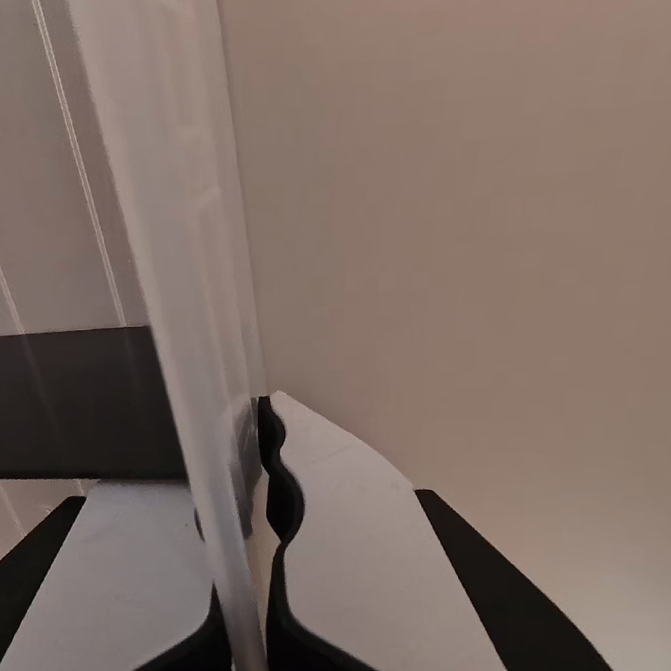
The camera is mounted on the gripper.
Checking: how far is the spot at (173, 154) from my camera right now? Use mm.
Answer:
71
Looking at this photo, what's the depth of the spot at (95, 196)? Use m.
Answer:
0.145
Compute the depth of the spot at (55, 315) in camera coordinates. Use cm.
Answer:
15.7
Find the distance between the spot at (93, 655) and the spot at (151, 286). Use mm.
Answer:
47
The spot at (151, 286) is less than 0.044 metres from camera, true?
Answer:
no
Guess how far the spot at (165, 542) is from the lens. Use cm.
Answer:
7.7
